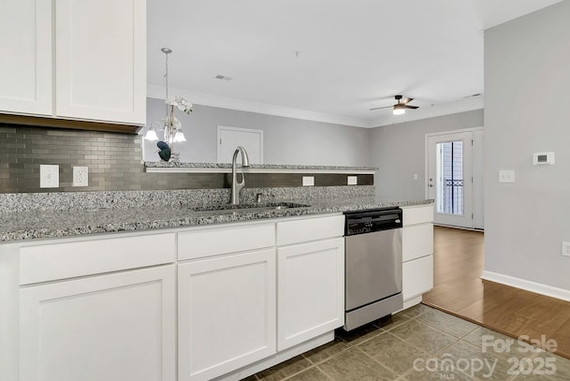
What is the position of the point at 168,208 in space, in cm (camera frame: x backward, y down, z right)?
(-169, 10, -66)

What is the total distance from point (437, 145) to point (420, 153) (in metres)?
0.40

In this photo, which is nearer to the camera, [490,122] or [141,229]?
[141,229]

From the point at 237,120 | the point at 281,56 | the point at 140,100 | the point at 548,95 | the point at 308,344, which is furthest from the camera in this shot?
the point at 237,120

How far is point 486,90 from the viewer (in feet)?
10.2

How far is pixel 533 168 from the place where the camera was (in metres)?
2.79

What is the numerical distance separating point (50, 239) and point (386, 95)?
5673mm

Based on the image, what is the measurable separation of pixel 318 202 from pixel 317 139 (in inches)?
199

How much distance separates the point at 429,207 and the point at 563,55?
1.80m

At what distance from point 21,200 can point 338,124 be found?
22.2 ft

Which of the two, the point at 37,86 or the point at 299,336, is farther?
the point at 299,336

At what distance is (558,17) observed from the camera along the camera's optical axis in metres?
2.64

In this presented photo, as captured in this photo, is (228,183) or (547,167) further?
(547,167)

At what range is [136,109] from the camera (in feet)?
4.78

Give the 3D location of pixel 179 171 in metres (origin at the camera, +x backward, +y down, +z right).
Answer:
(-1.81, -0.11, -0.65)

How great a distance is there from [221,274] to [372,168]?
6.38 feet

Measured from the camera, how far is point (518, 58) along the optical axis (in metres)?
2.86

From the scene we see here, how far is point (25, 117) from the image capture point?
1339 mm

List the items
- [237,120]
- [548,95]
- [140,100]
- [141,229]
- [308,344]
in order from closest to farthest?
[141,229], [140,100], [308,344], [548,95], [237,120]

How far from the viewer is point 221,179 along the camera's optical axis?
1976mm

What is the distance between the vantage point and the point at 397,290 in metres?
2.17

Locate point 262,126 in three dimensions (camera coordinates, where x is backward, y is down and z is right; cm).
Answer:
(-619, -132, -47)

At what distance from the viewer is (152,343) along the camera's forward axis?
4.04ft
